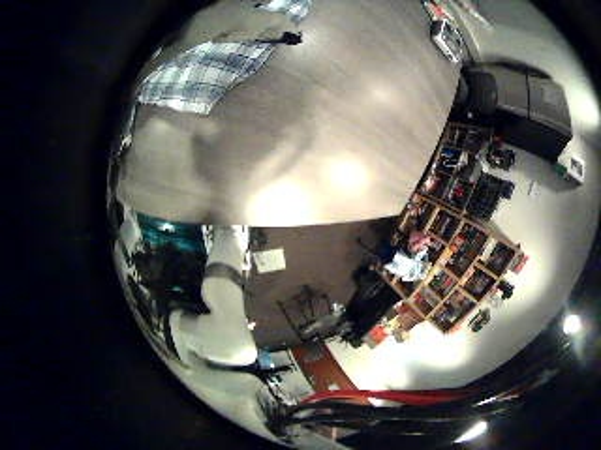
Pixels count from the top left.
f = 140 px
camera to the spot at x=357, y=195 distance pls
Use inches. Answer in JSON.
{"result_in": 15.3}
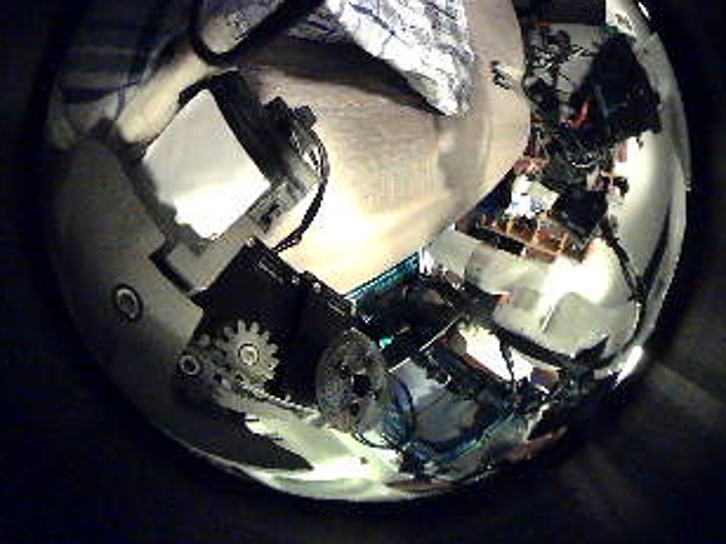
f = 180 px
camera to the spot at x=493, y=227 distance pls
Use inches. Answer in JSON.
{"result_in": 83.6}
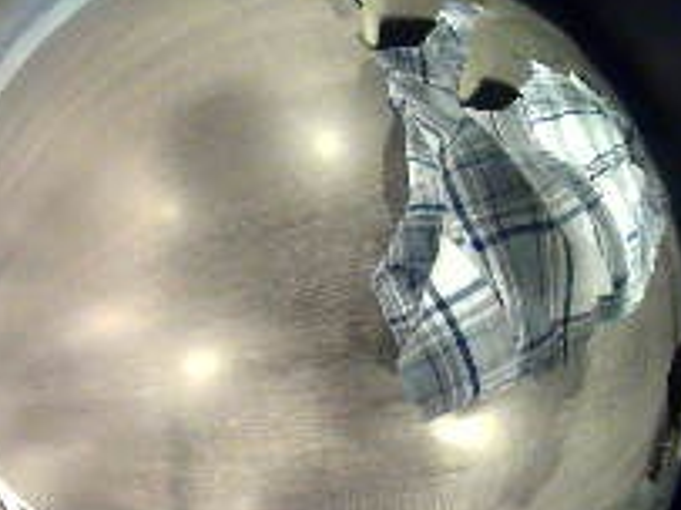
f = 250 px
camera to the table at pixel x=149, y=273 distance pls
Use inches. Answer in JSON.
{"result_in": 4.7}
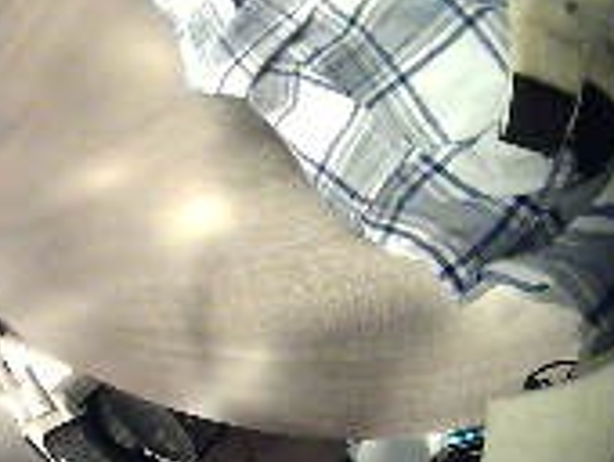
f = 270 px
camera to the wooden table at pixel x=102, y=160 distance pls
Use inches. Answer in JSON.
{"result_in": 7.3}
